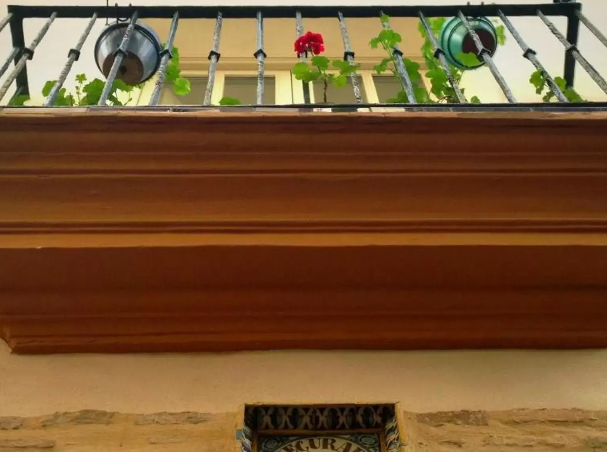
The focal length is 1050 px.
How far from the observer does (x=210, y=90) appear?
141 inches

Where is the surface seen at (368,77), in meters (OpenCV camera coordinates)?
(0.36, -0.82, 5.73)

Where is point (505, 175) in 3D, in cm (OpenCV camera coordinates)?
(62, -15, 318)

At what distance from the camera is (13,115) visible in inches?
123

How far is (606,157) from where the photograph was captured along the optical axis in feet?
10.4

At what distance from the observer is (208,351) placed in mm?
3176

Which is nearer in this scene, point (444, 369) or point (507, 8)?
point (444, 369)

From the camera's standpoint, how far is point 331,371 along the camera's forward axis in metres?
3.10

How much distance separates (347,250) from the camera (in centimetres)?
313

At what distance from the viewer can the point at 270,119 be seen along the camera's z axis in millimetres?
3107

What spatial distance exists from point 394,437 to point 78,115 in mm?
1292

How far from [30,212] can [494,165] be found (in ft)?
4.59

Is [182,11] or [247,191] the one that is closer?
[247,191]

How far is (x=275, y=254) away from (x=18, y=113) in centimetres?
87

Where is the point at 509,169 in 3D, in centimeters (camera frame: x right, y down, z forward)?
(63, -17, 317)

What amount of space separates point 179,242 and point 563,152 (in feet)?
3.90

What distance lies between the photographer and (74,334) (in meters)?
3.17

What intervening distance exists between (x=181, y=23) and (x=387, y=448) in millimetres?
3526

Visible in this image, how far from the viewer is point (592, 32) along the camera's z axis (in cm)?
435

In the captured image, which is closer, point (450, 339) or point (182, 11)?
point (450, 339)

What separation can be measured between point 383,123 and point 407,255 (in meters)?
0.40
